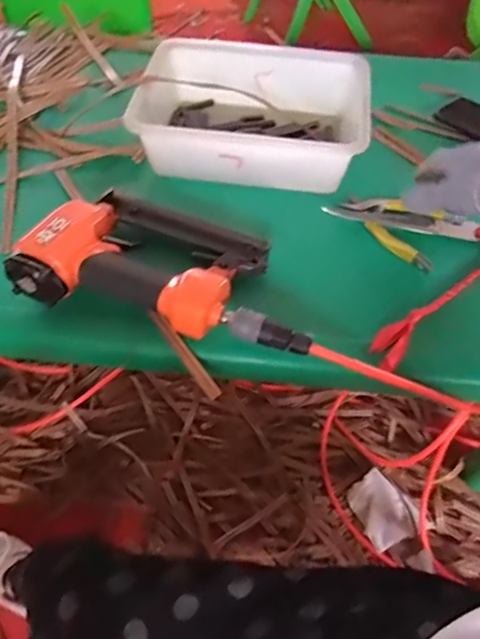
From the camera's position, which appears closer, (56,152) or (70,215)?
(70,215)

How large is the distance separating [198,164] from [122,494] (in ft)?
2.021

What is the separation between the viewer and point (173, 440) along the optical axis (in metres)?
0.986

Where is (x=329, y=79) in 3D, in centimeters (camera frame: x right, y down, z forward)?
(12.1, -32.7, 68.7)

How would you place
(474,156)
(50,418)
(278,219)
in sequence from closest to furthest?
(474,156) < (278,219) < (50,418)

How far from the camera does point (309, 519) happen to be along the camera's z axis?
893mm

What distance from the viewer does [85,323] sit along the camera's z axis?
514 mm

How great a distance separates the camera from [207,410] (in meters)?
1.017

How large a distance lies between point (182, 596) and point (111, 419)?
0.618m

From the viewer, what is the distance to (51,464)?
3.102 ft

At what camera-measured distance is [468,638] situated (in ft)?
1.181

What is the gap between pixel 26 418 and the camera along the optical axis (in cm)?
101.6

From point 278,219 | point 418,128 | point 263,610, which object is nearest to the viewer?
point 263,610

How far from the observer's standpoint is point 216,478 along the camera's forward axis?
93.5 cm

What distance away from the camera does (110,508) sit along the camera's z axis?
3.002 feet

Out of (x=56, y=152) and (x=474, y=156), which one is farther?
(x=56, y=152)

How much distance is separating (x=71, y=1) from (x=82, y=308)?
766mm

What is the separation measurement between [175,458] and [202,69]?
66.9 cm

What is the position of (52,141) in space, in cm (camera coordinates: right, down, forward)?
(-25.0, -23.8, 67.5)

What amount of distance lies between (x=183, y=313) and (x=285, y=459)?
1.908ft

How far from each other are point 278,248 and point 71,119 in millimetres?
347

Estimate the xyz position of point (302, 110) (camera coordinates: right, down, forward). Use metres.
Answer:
(0.089, -0.300, 0.725)

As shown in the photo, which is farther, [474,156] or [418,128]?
[418,128]
